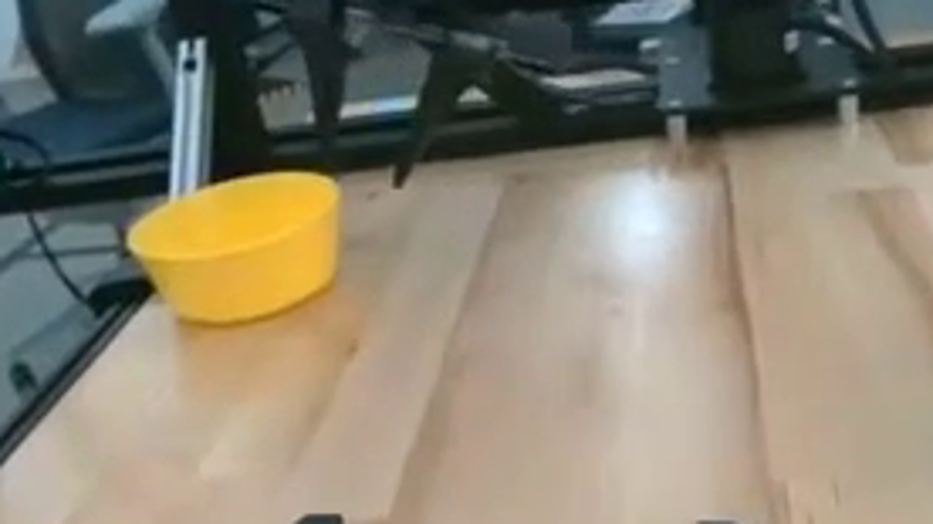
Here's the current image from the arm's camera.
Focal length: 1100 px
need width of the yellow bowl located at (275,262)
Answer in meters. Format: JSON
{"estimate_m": 0.103}
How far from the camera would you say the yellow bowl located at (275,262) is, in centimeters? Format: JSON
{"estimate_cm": 57.9}
